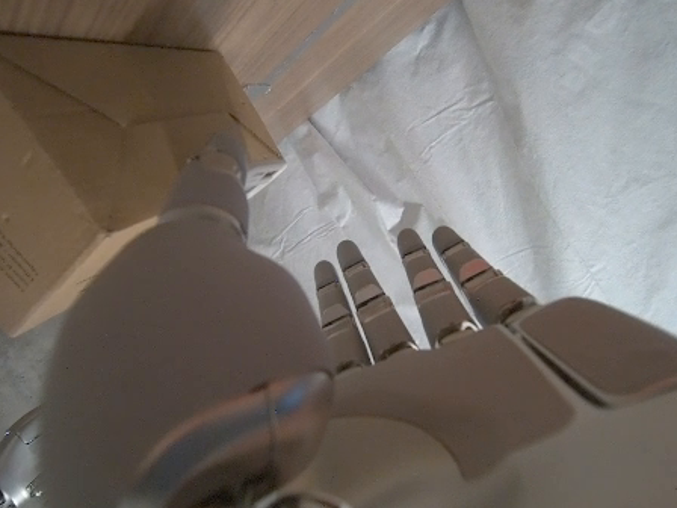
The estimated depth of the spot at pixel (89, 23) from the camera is 16.0 cm.
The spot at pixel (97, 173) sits 15.4 cm from the camera.
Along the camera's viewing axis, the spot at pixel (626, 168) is 50.8 cm out.
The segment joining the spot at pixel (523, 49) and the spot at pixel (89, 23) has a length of 53.9 cm.
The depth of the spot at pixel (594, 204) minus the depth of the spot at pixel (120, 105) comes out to 36.2 cm.
